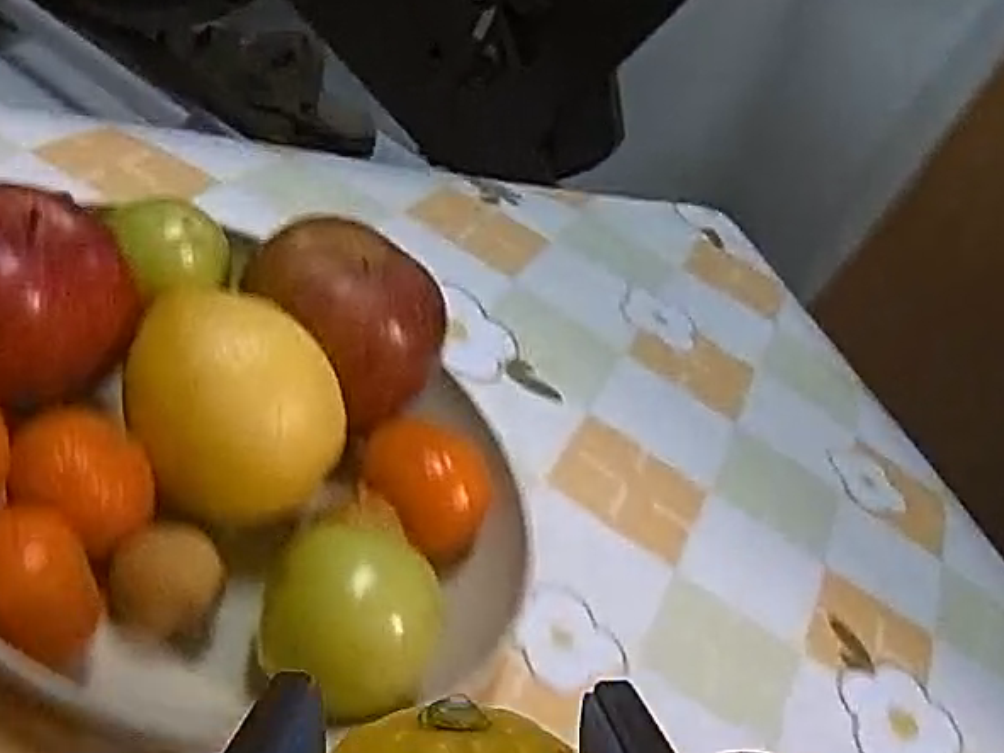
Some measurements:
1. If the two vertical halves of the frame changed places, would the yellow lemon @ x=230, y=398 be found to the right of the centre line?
yes
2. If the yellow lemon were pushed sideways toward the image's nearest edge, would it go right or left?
left
